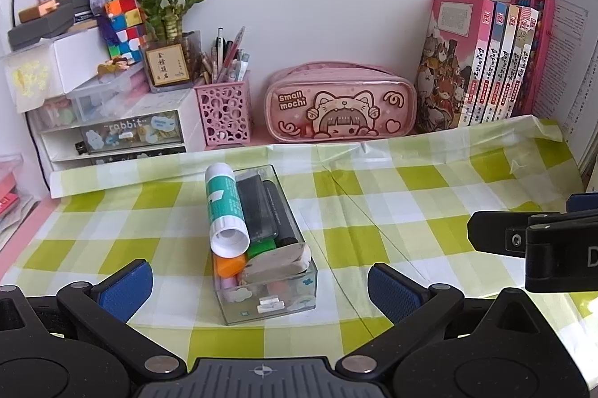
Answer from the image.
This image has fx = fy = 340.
(1) Looking at the glue stick, how wide is it, in centimetres? Return JSON.
Solution: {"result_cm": 2.7}
(2) How far does the camera sit from the glue stick, in centimetres? Return JSON.
Solution: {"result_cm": 24.9}
